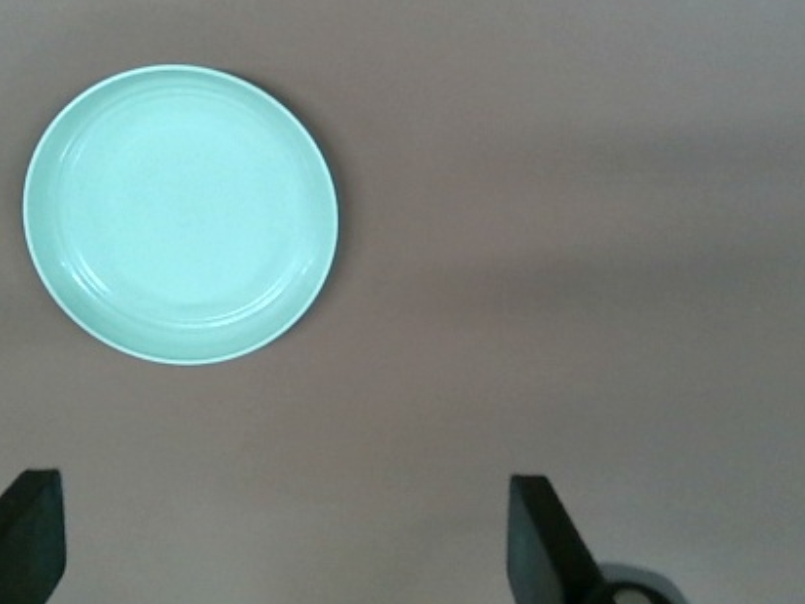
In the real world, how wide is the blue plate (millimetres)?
199mm
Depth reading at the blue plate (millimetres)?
500mm
